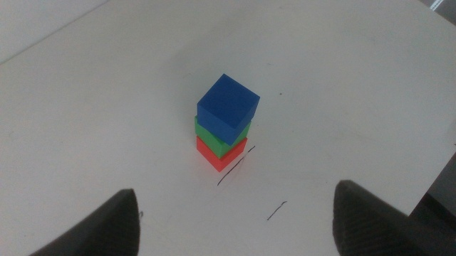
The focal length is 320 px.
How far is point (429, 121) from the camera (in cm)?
53.9
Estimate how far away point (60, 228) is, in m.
0.426
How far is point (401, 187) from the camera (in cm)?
48.2
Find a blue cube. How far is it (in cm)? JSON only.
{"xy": [229, 103], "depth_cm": 34.9}
